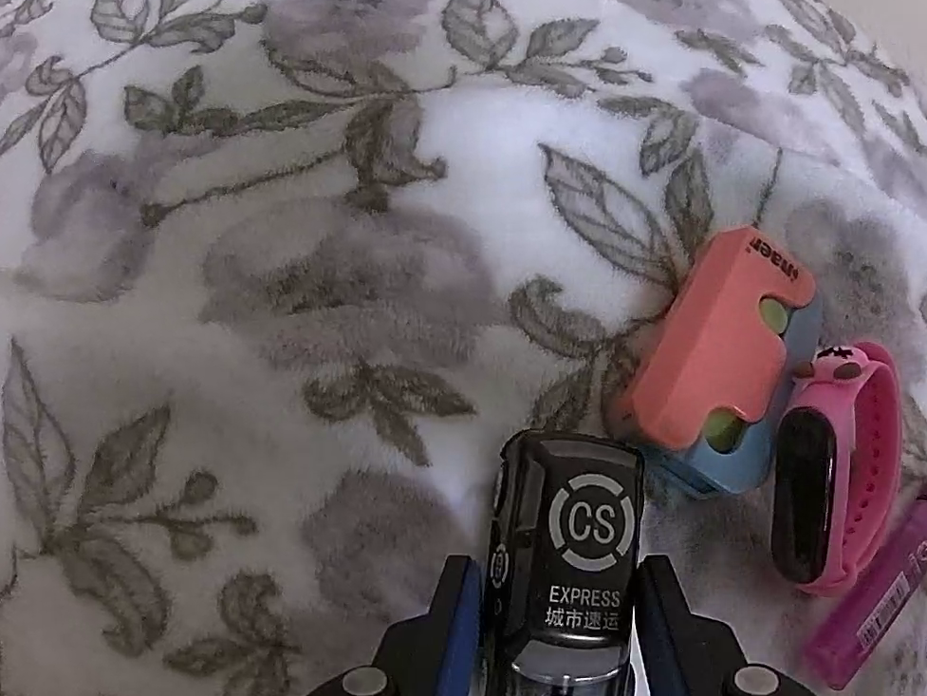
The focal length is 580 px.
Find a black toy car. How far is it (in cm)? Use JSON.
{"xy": [566, 506], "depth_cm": 11.2}
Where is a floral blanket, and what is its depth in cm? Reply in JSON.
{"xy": [250, 167], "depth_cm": 13.6}
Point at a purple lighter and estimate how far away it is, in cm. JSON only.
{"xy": [836, 651], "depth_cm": 13.9}
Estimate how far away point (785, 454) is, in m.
0.13
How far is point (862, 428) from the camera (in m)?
0.16
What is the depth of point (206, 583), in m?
0.11
